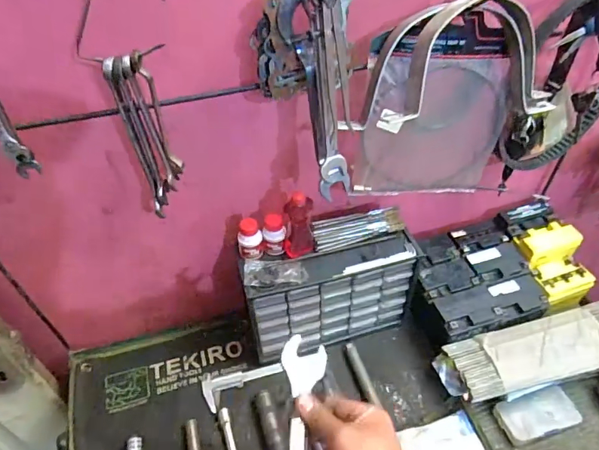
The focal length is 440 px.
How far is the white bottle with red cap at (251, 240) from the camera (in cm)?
71.4
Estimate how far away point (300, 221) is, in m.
0.676
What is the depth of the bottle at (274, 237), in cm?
71.5
